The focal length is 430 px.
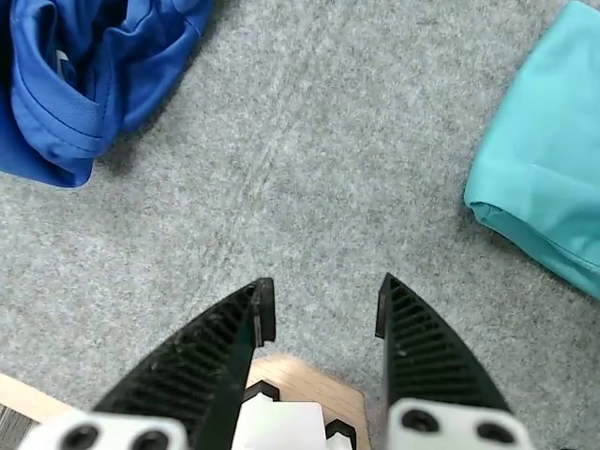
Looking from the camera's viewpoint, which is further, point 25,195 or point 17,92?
point 25,195

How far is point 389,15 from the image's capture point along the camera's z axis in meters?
0.239

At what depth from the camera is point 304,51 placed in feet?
0.793

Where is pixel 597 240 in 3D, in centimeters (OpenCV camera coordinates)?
(17.1, 1.1, 23.7)

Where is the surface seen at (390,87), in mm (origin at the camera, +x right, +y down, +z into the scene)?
(58, -76, 244)

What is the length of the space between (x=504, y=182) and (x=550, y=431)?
0.165 meters

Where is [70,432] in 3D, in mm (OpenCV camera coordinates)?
(-36, 35, 71)

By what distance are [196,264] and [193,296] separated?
0.78 inches

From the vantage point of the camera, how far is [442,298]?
256 millimetres

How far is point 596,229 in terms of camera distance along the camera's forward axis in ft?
0.764

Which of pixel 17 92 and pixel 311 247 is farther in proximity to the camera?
pixel 311 247

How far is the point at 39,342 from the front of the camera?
26.7 centimetres

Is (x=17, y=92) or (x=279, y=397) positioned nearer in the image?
(x=17, y=92)

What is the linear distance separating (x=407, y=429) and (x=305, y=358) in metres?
0.192

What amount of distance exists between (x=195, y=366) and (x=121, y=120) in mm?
179

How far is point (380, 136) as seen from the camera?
0.247 m

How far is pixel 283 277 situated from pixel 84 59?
155mm

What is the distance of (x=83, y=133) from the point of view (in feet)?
0.625

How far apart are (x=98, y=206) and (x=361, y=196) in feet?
0.511

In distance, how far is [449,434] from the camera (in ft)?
0.231

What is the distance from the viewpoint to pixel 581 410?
262mm
